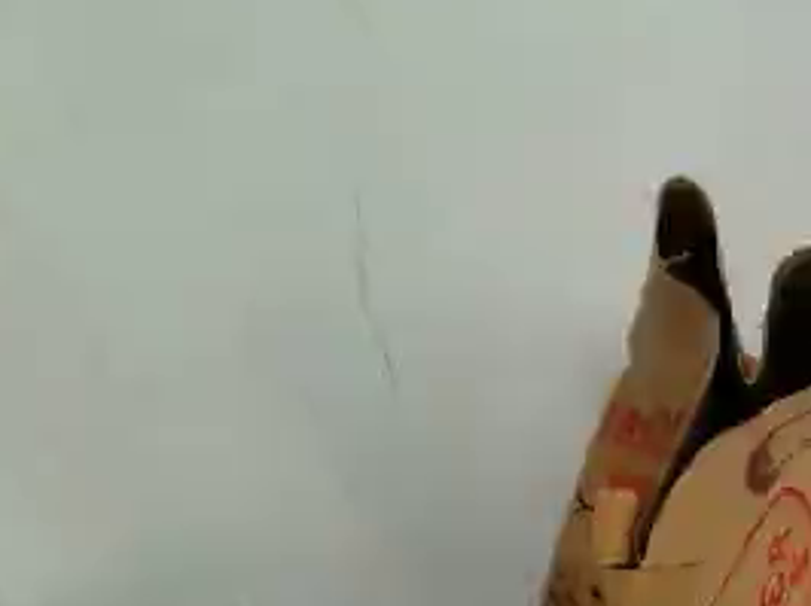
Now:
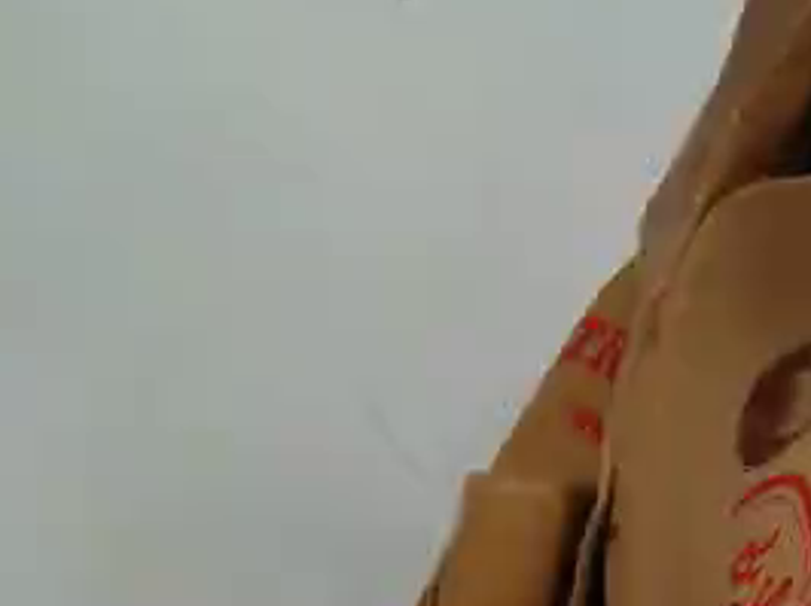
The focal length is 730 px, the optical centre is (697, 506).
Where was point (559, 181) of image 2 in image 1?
[703, 68]
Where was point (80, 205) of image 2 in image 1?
out of view
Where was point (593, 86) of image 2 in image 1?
out of view
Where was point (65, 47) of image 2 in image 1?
out of view
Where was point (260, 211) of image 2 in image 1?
out of view
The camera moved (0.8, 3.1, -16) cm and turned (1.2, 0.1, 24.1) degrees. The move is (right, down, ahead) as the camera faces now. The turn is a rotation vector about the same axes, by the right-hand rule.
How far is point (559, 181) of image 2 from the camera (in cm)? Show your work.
In image 1: (703, 68)
Lens distortion: small
Corrected for the turn = (703, 68) rotated by (-1.2, -0.1, -24.1) degrees = (528, 123)
Parallax in y = 123 - 181 = -58 px
Pixels from centre = 123 - 506 = -383 px
Depth = (focal length * move down - pixels from centre * move ahead) / parallax = (730 * 3.1 - (-383) * (-16)) / (-58) = (2263 - 6128) / (-58) = -3865 / (-58) = 66.6 cm
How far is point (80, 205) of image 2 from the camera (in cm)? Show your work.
In image 1: out of view, so can't triangulate
Estimated depth ≈ 63.8 cm
